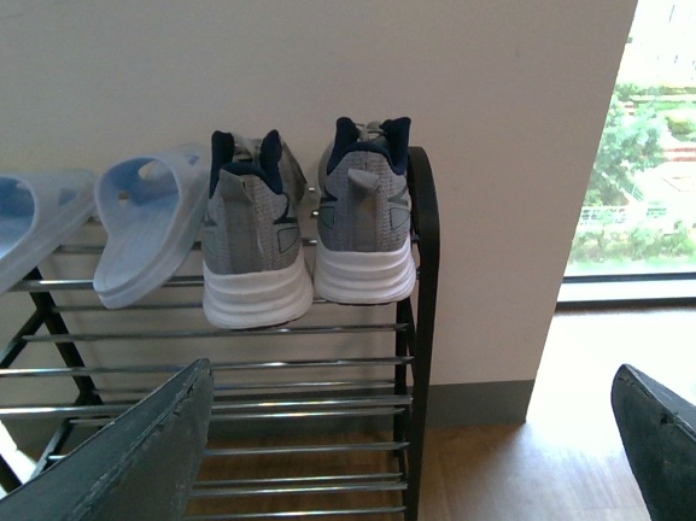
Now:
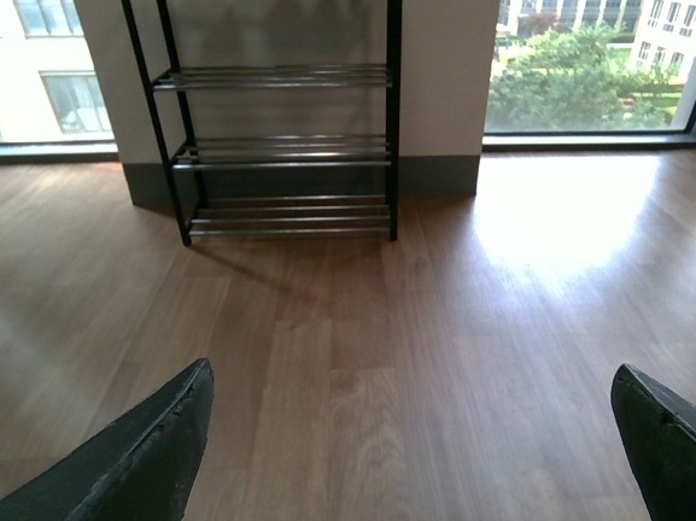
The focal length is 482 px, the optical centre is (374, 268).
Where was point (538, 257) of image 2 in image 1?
hidden
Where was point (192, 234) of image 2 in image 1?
hidden
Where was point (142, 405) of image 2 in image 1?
on the gripper
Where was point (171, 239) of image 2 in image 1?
hidden
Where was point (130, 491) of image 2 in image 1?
on the gripper
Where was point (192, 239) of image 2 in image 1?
hidden
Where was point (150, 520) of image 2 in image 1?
on the gripper
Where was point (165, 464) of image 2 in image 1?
on the gripper
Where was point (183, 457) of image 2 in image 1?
on the gripper
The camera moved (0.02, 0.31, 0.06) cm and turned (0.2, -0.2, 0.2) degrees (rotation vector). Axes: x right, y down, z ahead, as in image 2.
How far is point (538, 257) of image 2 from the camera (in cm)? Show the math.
Match in image 1: hidden, so can't triangulate
Estimated depth ≈ 108.9 cm
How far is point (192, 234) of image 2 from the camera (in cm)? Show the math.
Match in image 1: hidden, so can't triangulate
Estimated depth ≈ 116.6 cm
